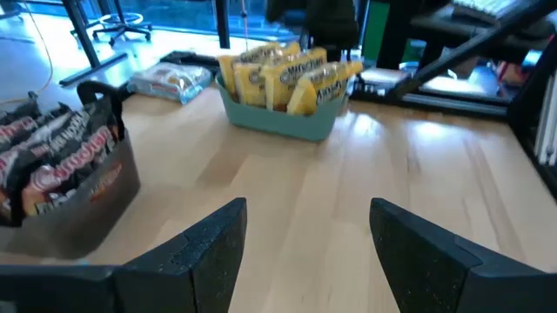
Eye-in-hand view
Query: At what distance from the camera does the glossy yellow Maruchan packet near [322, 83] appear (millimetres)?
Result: 409 millimetres
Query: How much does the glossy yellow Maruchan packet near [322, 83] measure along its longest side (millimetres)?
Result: 129 millimetres
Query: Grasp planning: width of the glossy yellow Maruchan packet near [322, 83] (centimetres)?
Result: 5.3 centimetres
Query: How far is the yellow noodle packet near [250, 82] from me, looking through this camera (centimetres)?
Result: 42.9 centimetres
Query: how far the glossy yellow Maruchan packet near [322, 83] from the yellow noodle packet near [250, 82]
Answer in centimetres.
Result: 10.9 centimetres
